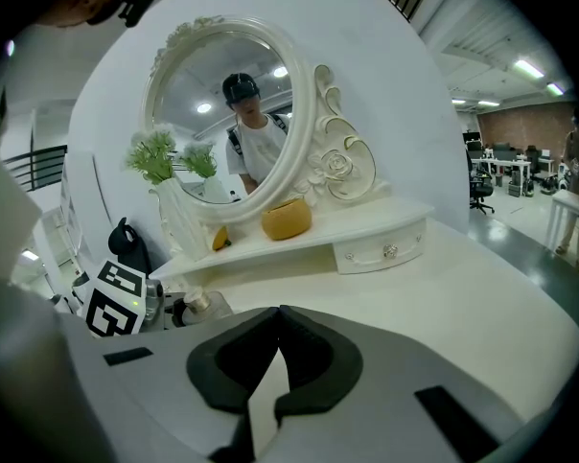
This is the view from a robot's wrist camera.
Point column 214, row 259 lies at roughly 0.296 meters from the camera.
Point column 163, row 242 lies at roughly 0.545 meters from the camera.
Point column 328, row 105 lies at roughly 0.245 meters from the camera.
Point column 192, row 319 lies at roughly 0.143 meters from the camera.
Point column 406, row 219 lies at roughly 0.190 meters from the camera.
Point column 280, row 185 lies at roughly 0.311 meters from the camera.
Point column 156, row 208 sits 0.458 meters from the camera.
